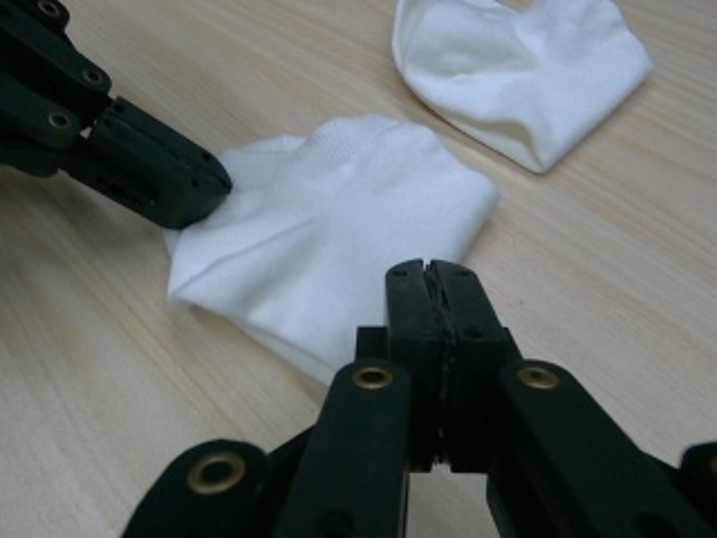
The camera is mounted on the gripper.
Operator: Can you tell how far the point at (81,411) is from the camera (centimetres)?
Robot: The camera is 13.7 centimetres from the point at (81,411).
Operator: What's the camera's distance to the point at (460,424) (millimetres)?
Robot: Depth: 75 millimetres.
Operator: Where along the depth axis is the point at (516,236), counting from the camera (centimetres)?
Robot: The camera is 16.2 centimetres from the point at (516,236).
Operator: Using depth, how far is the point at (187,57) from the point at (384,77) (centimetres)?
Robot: The distance is about 8.9 centimetres.
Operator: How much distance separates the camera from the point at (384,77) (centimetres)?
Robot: Estimated at 20.9 centimetres.
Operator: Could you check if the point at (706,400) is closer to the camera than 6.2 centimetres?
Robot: No
